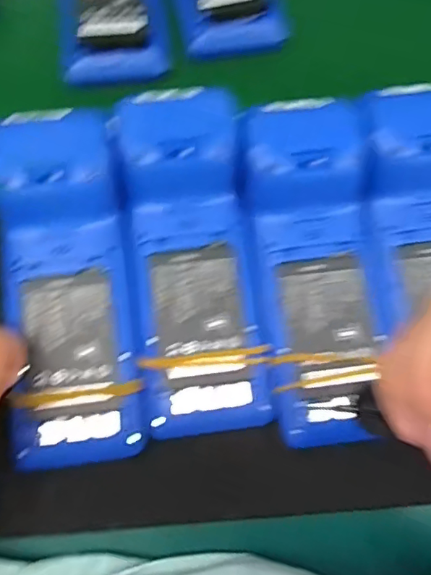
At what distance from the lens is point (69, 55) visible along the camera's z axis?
41.9cm

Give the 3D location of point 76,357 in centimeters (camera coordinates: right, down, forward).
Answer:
(-8.8, 4.4, 34.1)

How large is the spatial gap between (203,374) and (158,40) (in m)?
0.26

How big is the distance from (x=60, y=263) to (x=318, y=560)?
248mm

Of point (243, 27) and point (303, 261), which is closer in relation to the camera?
point (303, 261)

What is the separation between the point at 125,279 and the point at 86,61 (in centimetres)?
17.9

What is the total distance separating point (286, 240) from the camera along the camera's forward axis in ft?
1.22

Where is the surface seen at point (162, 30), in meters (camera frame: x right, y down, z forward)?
(-0.041, -0.199, 0.422)

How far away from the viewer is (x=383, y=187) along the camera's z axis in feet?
1.23

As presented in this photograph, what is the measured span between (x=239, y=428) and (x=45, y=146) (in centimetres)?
21.6

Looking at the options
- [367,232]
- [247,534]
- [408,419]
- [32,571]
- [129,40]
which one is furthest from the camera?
[129,40]

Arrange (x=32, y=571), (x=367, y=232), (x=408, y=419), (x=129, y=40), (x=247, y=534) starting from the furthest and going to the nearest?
(x=129, y=40) → (x=367, y=232) → (x=247, y=534) → (x=32, y=571) → (x=408, y=419)

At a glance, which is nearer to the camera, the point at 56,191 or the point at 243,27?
the point at 56,191

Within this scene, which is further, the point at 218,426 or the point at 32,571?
the point at 218,426

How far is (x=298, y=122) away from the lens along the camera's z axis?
14.22 inches

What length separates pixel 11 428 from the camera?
0.34m

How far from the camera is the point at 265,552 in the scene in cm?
33.8

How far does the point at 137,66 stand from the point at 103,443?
280mm

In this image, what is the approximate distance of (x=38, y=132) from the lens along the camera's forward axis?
348mm

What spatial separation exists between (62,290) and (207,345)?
0.10 m

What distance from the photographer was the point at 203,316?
0.35 m

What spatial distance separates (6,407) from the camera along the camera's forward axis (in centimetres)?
33.8

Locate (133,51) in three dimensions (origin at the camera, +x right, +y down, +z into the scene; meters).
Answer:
(-0.064, -0.182, 0.419)
